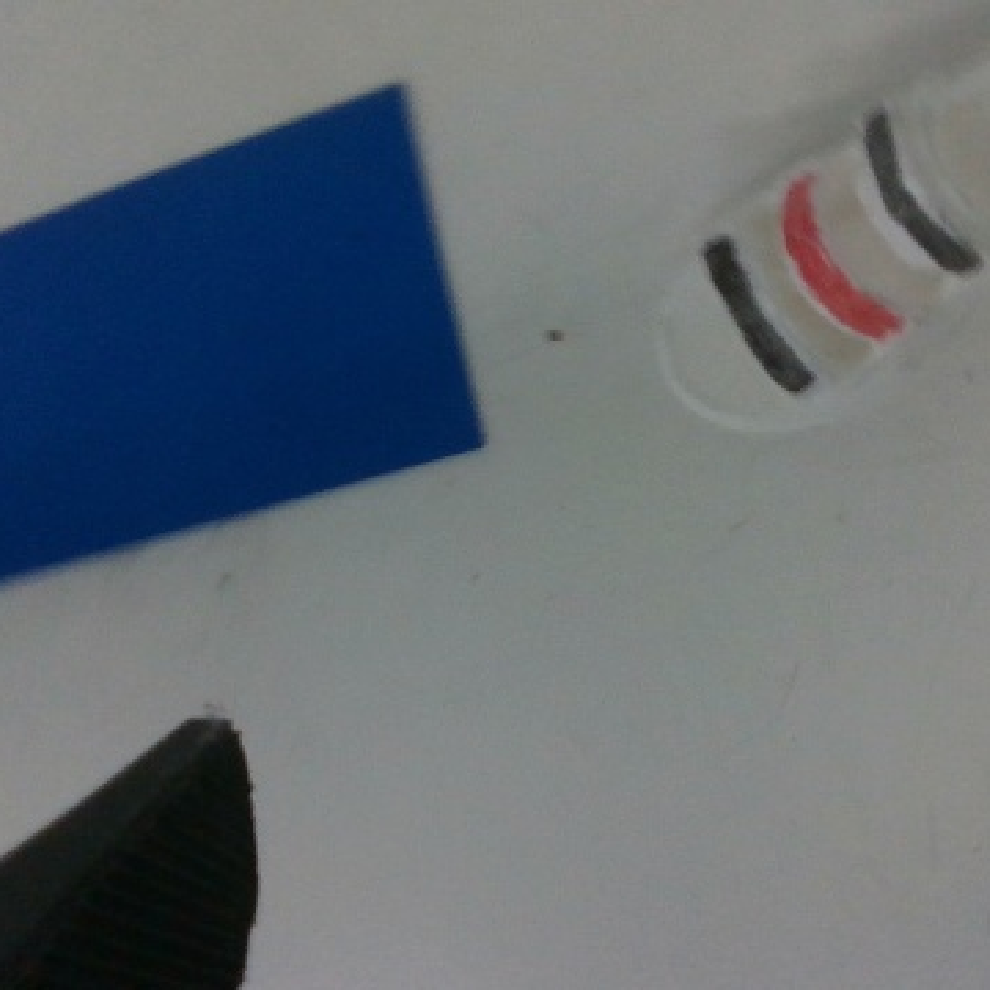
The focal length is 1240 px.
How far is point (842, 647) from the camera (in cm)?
30.2
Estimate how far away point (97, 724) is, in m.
0.372
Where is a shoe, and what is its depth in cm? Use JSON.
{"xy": [917, 224], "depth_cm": 24.6}
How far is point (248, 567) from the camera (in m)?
0.353
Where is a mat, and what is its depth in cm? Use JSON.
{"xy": [171, 336], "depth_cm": 35.7}
